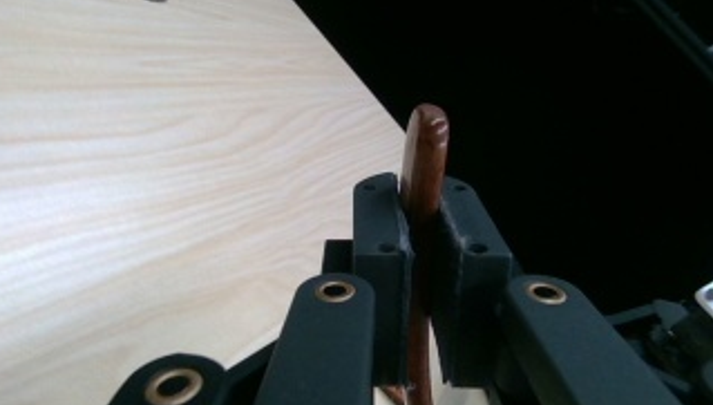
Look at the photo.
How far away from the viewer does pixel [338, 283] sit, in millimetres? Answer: Approx. 74 mm.
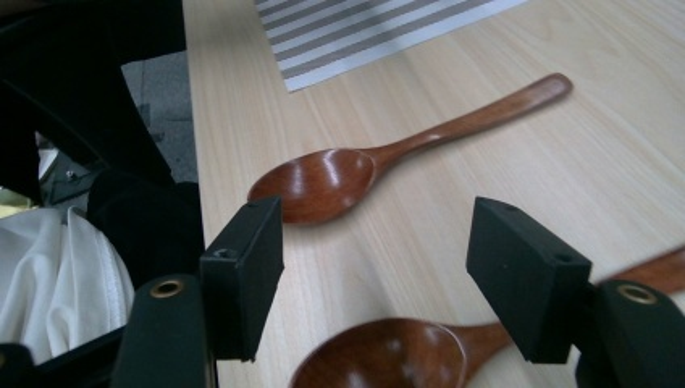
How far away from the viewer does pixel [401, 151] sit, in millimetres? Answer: Approx. 184 mm.
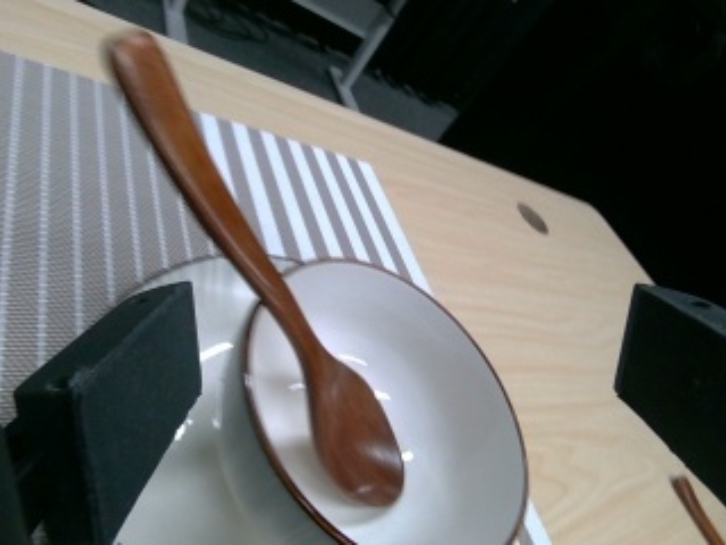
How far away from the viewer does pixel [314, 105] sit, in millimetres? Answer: Approx. 444 mm.
